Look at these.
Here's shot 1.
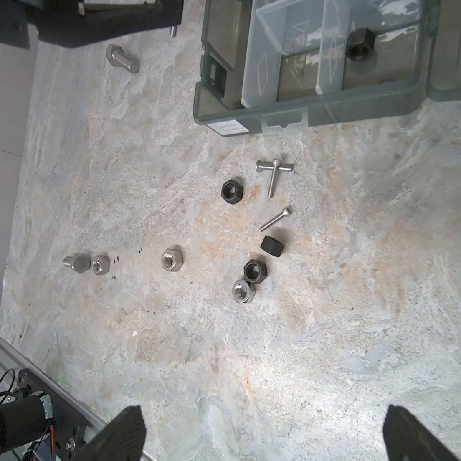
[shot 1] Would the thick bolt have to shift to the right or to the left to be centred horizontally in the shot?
right
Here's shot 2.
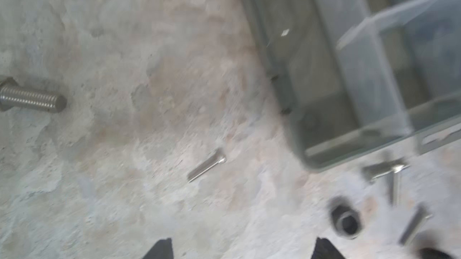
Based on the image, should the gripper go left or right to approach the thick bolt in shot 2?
left
